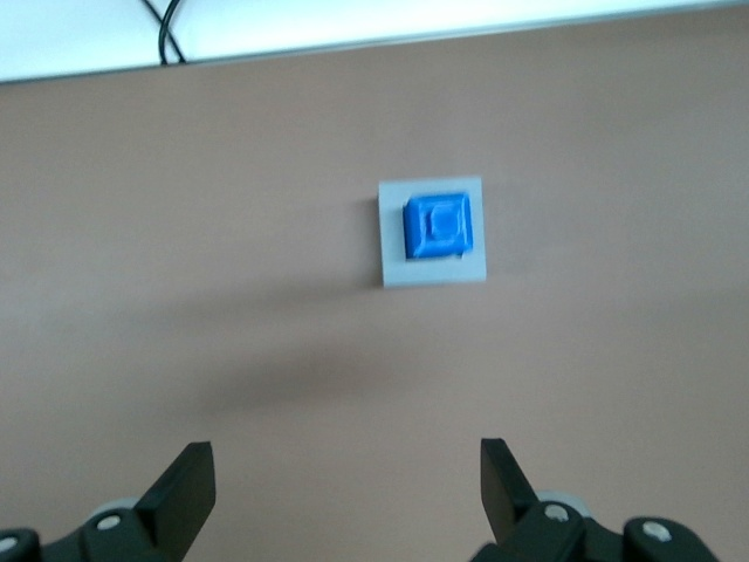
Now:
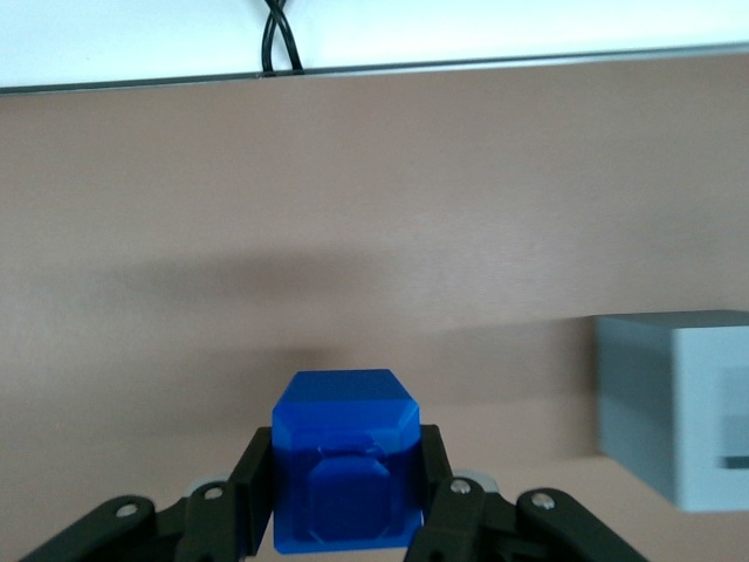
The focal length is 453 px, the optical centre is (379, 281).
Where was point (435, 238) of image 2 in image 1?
[276, 161]
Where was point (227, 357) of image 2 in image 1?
[152, 241]
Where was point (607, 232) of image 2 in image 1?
[384, 152]
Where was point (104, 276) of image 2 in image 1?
[74, 196]
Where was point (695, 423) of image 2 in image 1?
[395, 243]
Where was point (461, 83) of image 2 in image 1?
[288, 64]
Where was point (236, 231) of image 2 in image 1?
[154, 163]
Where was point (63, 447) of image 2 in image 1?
[55, 301]
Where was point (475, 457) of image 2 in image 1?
[307, 295]
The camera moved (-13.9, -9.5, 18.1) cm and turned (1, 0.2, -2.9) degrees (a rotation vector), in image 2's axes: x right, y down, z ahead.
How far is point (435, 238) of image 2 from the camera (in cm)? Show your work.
Same point in image 1: (276, 161)
Lens distortion: small
Without the rotation = (276, 161) rotated by (-1, -0.2, 2.9) degrees = (281, 164)
Disparity in x = 281 - 435 = -154 px
Pixels from centre = 281 - 379 = -98 px
Depth = (focal length * move right - pixels from centre * move ahead) / disparity = (453 * (-13.9) - (-98) * 18.1) / (-154) = (-6296.7 - (-1773.8)) / (-154) = -4522.9 / (-154) = 29.4 cm
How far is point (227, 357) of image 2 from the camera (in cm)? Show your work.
Same point in image 1: (152, 241)
Lens distortion: small
Without the rotation = (152, 241) rotated by (-1, -0.2, 2.9) degrees = (153, 237)
Disparity in y = 237 - 357 = -120 px
Pixels from centre = 237 - 281 = -44 px
Depth = (focal length * move down - pixels from centre * move ahead) / disparity = (453 * (-9.5) - (-44) * 18.1) / (-120) = (-4303.5 - (-796.4)) / (-120) = -3507.1 / (-120) = 29.2 cm
